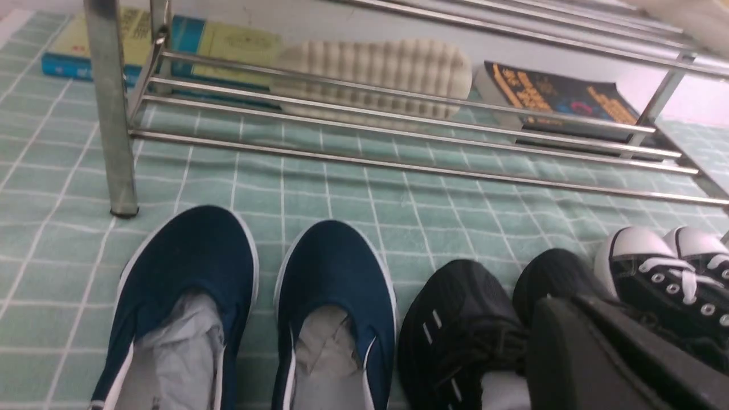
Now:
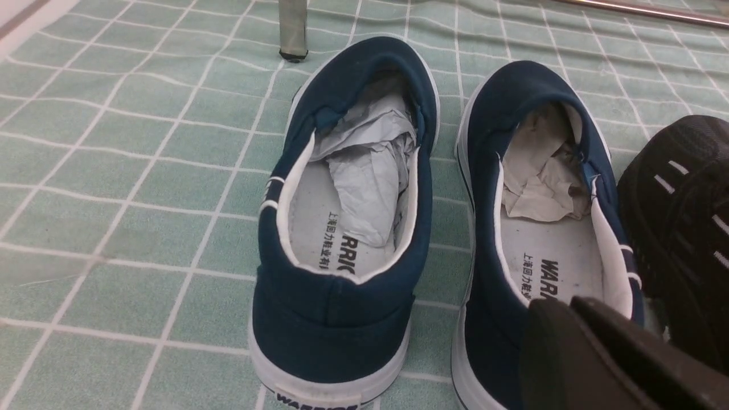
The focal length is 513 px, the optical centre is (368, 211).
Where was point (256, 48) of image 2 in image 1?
[88, 206]
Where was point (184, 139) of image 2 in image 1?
[14, 322]
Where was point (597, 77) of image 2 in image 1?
[399, 208]
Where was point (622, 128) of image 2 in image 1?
[414, 259]
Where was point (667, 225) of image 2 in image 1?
[427, 371]
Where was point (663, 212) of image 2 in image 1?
[425, 359]
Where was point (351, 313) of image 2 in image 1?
out of view
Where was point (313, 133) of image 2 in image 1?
[132, 343]
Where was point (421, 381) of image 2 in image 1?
out of view
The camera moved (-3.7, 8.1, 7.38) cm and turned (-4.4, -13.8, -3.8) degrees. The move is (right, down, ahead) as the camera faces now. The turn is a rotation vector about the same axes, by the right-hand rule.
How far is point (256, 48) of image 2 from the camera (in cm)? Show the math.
Same point in image 1: (88, 206)
Lens distortion: small
Corrected for the turn = (88, 206) rotated by (4.4, 13.8, 3.8) degrees = (233, 156)
Disparity in y = 156 - 48 = 108 px
Pixels from centre = 156 - 211 = -55 px
Depth = (focal length * move down - pixels from centre * move ahead) / disparity = (513 * 8.1 - (-55) * 7.38) / 108 = (4155.3 - (-405.9)) / 108 = 4561.2 / 108 = 42.2 cm
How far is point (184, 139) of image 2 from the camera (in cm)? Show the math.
Same point in image 1: (14, 322)
Lens distortion: small
Corrected for the turn = (14, 322) rotated by (4.4, 13.8, 3.8) degrees = (171, 254)
Disparity in y = 254 - 139 = 115 px
Pixels from centre = 254 - 211 = 43 px
Depth = (focal length * move down - pixels from centre * move ahead) / disparity = (513 * 8.1 - 43 * 7.38) / 115 = (4155.3 - 317.34) / 115 = 3837.96 / 115 = 33.4 cm
